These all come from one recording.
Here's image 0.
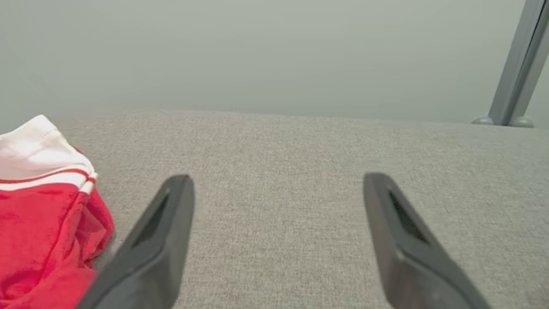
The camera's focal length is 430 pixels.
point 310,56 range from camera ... 69 centimetres
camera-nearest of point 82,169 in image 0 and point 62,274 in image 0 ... point 62,274 in image 0
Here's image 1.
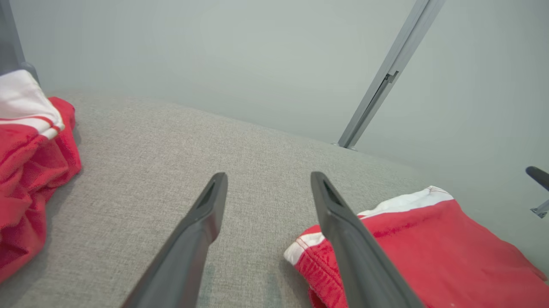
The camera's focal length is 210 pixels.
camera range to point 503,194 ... 87 centimetres
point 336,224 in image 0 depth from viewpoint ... 29 centimetres
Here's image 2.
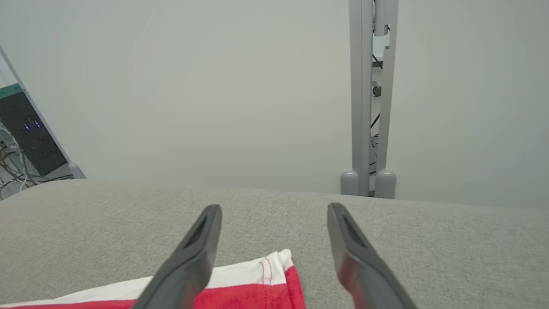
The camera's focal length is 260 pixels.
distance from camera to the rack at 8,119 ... 138 centimetres
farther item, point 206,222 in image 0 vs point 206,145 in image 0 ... point 206,145 in image 0
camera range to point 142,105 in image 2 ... 68 centimetres
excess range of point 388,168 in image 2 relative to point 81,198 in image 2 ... 16 centimetres
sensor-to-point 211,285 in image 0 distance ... 24 centimetres
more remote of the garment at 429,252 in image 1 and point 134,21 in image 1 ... point 134,21 in image 1
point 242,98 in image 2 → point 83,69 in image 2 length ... 45 centimetres
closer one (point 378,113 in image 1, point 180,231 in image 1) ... point 180,231 in image 1
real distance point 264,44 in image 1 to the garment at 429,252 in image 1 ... 55 centimetres
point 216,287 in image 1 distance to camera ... 14 centimetres
